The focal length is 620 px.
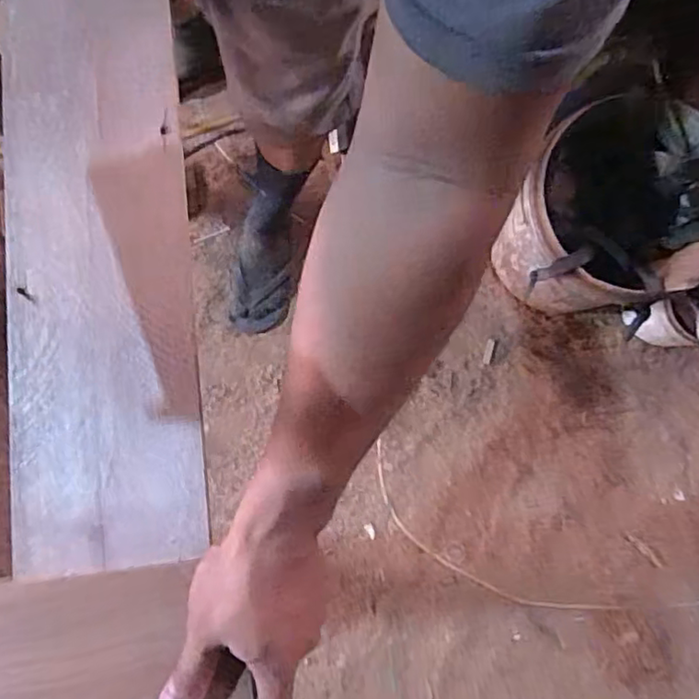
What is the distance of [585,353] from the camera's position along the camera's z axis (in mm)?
1282

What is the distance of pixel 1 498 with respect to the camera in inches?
51.20

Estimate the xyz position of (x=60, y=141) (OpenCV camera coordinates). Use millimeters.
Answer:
(-225, -162, 464)

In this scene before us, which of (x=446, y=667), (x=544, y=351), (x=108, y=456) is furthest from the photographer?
(x=544, y=351)

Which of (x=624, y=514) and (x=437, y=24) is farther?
(x=624, y=514)

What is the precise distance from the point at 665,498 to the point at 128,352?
1.143 metres

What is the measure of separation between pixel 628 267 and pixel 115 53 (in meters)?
0.813

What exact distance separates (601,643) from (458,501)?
0.356 meters

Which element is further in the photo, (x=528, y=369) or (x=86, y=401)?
(x=528, y=369)

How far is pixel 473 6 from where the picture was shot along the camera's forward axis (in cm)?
22.3

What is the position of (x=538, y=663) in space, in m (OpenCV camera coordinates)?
(0.343, 0.574, 1.166)

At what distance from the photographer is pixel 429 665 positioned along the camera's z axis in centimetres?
115.0

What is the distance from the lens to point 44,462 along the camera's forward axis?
42.9cm

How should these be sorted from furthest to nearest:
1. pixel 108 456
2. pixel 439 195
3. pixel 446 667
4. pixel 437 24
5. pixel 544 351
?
pixel 544 351 > pixel 446 667 > pixel 108 456 > pixel 439 195 > pixel 437 24

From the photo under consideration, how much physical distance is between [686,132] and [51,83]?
0.935m

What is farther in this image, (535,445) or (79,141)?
(535,445)

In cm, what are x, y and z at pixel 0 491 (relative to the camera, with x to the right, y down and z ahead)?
(-75.7, 30.8, 130.3)

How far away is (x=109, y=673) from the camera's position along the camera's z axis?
0.403 metres

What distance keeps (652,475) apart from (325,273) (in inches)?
44.49

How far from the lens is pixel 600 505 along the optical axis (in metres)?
1.238

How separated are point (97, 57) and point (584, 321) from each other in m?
1.063

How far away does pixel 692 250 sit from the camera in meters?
0.951

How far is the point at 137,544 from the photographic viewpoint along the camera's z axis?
1.370 feet
